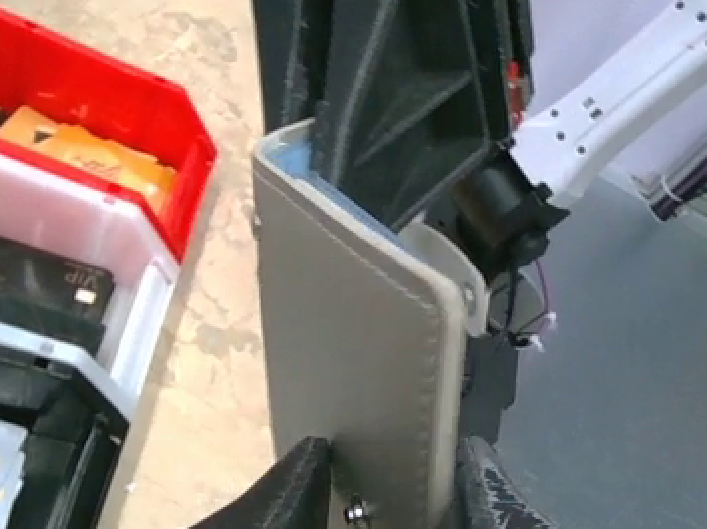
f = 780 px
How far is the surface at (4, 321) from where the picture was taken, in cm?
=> About 49.0 cm
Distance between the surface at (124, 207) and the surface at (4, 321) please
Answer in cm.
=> About 9.8 cm
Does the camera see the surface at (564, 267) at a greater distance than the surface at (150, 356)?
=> Yes
